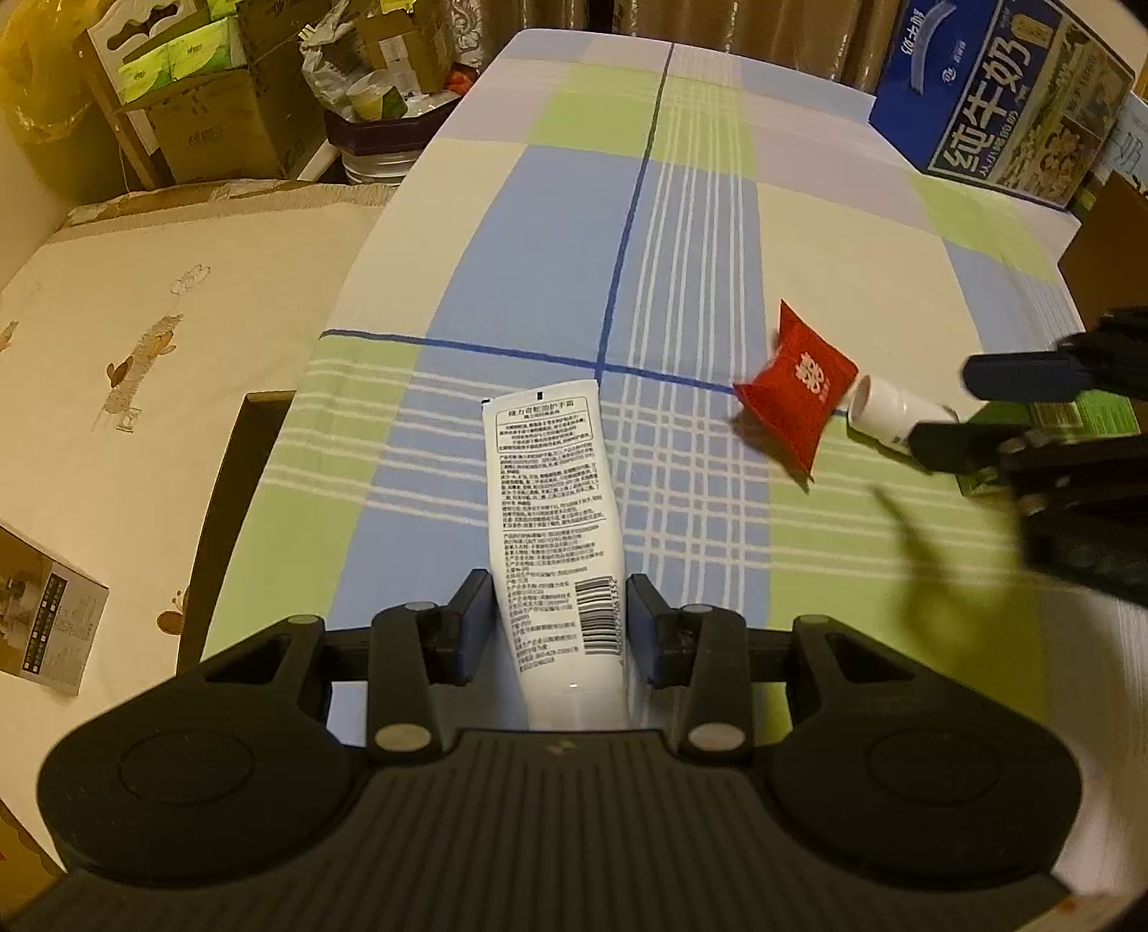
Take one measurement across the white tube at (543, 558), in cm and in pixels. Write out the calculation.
True span ≈ 4.3 cm
Endpoints: (489, 564), (624, 551)
Apparent span = √((624 − 489)² + (564 − 551)²) = 136 px
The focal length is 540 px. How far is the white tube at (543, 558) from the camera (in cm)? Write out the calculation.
Depth = focal length × true span / apparent span = 540 × 4.3 / 136 = 17.1 cm
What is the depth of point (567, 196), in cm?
27.6
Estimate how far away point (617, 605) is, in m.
0.157
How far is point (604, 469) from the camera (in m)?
0.185
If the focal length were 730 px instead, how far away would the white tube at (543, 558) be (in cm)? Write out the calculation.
Depth = focal length × true span / apparent span = 730 × 4.3 / 136 = 23.1 cm
